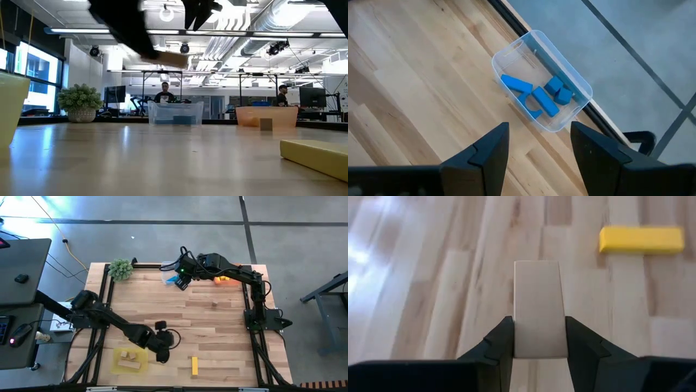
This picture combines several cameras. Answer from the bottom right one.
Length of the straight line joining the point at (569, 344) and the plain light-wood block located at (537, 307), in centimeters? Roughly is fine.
3 centimeters.
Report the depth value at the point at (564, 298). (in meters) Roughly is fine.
0.22 meters.
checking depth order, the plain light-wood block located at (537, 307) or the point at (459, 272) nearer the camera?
The plain light-wood block located at (537, 307).
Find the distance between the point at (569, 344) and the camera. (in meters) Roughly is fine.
0.09 meters.
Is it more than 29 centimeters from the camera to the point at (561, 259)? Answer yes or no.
No.
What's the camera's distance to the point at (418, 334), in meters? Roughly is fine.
0.22 meters.
